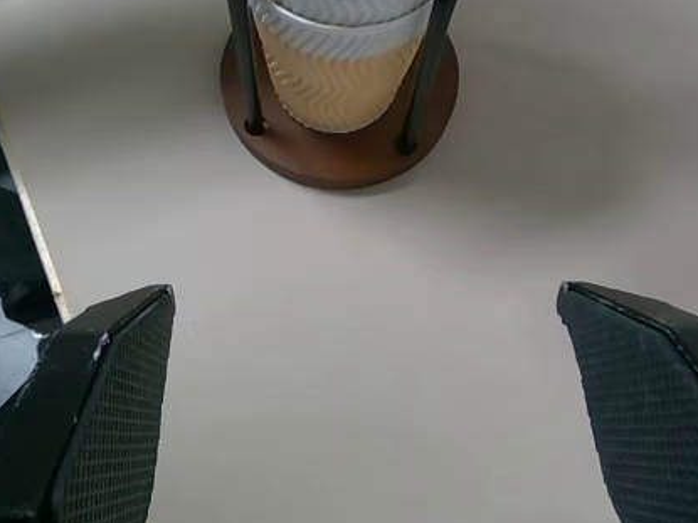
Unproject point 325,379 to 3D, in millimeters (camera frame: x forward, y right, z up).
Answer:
(285, -10, -50)

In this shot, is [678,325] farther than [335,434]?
No

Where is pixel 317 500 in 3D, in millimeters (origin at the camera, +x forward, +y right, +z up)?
(274, -13, -97)

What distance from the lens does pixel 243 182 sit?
0.304m

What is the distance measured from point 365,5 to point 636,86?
18.7cm

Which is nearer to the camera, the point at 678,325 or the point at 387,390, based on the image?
the point at 678,325

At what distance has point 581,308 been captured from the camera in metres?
0.103

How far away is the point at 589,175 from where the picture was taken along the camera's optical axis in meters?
0.312

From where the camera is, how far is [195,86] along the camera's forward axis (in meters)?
0.313

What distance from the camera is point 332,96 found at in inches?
9.72

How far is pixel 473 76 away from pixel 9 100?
8.80 inches

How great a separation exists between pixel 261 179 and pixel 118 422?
0.236 metres

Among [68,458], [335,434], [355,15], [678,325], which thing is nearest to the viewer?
[68,458]

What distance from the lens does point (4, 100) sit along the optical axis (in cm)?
30.4

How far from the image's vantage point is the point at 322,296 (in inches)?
11.56

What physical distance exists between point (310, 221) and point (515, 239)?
9.2 cm

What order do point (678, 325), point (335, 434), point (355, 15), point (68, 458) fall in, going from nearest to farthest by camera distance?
1. point (68, 458)
2. point (678, 325)
3. point (355, 15)
4. point (335, 434)

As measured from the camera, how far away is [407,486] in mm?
277

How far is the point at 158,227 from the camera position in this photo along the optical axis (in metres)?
0.296

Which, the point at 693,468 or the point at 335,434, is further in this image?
the point at 335,434

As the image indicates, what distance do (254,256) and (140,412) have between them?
0.700 feet

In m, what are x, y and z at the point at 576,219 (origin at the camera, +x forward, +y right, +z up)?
(0.307, 0.102, 0.019)

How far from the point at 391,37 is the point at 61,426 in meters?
0.180
